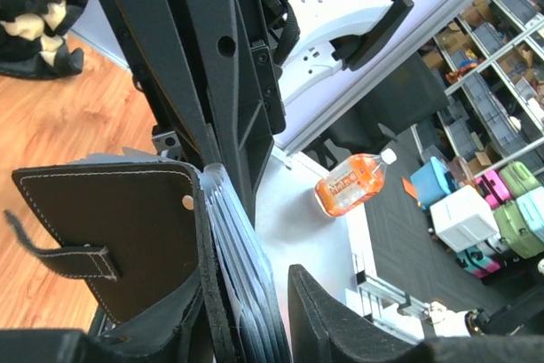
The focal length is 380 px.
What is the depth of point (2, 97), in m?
0.531
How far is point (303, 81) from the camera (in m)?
0.512
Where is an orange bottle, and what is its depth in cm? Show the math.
Position in the image: (351, 184)
Edges: (319, 204), (394, 154)
Span in pixels = sqrt((394 - 319)^2 + (204 - 154)^2) = 90 px
Real span ≈ 20.5 cm
Distance = focal length * real span / span in pixels = 380 * 20.5 / 90 = 86.6 cm
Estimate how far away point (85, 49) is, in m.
0.691
